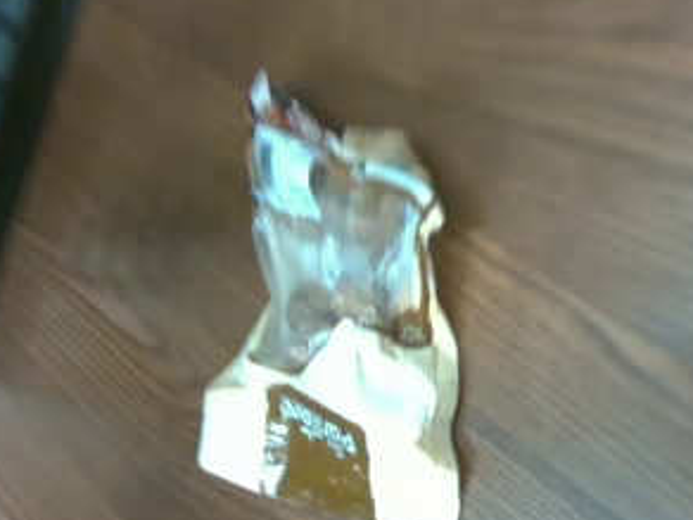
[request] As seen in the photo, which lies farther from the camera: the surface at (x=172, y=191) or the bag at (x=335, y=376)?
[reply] The surface at (x=172, y=191)
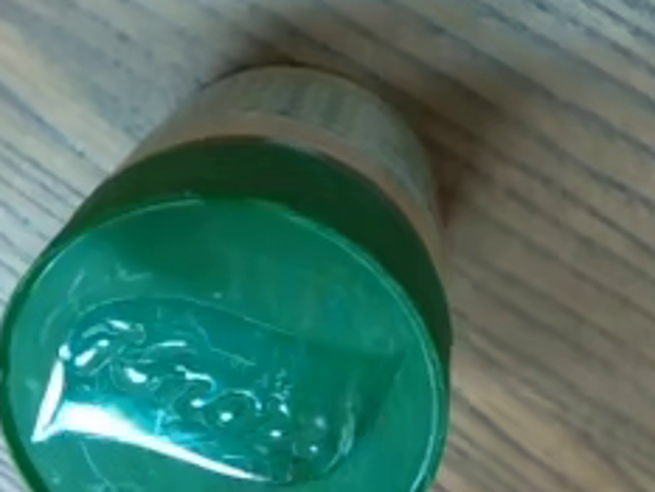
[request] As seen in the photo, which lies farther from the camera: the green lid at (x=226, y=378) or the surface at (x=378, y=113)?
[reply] The surface at (x=378, y=113)
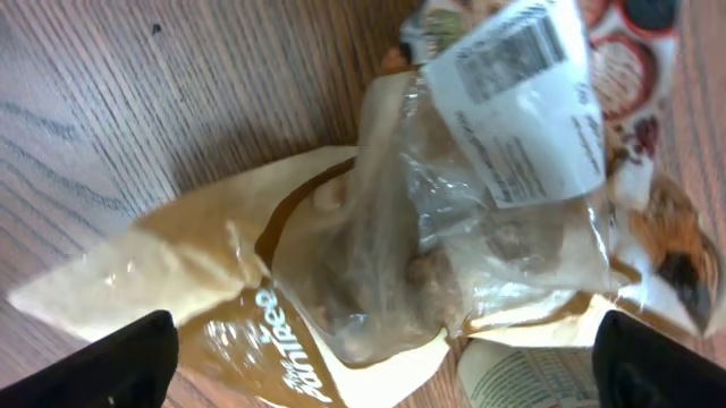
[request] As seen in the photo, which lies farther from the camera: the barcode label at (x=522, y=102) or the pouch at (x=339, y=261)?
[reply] The pouch
